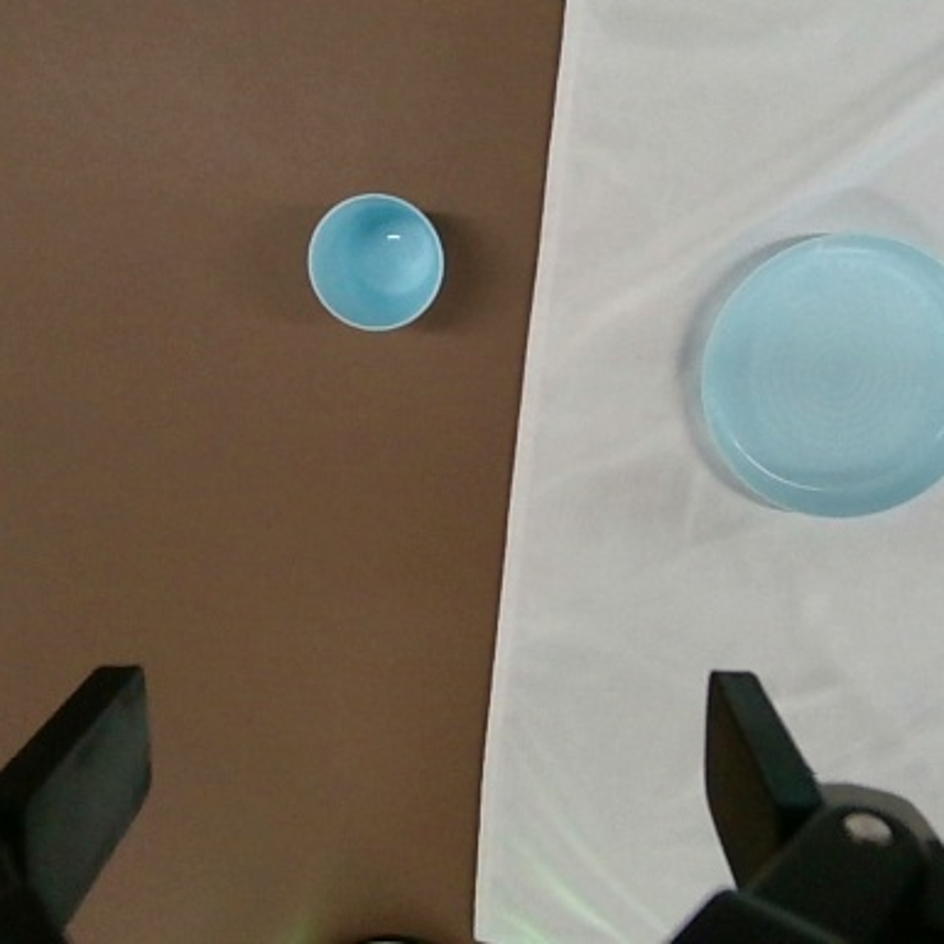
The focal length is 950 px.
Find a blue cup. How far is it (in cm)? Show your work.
Pixel: (376, 258)
Edge pixels: (307, 262), (442, 262)
Size in the image = 442 - 307 = 135 px
Physical size ≈ 8.6 cm
Distance = focal length · physical size / size in the image = 950 · 8.6 / 135 = 60.5 cm
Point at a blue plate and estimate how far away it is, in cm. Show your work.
Pixel: (847, 361)
Edge pixels: (845, 236), (845, 516)
Size in the image = 516 - 236 = 280 px
Physical size ≈ 18.2 cm
Distance = focal length · physical size / size in the image = 950 · 18.2 / 280 = 61.8 cm
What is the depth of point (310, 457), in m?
0.638
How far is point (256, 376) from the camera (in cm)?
63.0
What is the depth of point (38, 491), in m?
0.647
